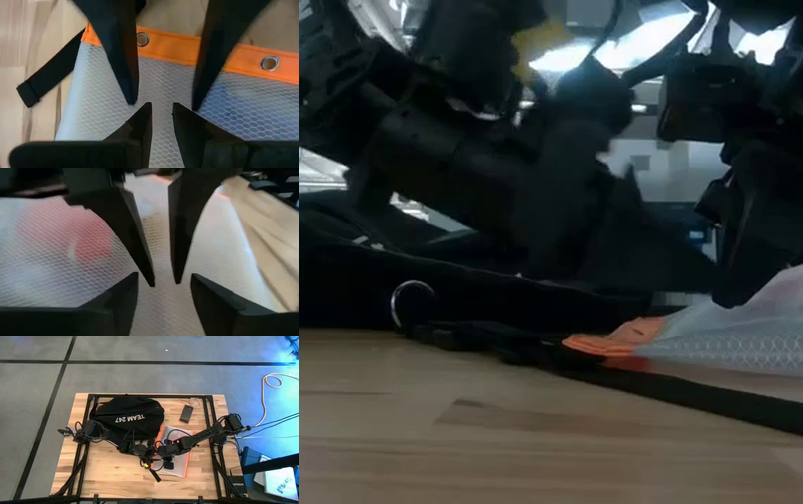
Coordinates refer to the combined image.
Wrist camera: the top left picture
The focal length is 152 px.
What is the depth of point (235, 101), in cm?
12.7
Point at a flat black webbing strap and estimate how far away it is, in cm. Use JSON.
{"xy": [44, 77], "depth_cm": 15.9}
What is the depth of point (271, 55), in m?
0.129
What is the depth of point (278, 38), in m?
0.132
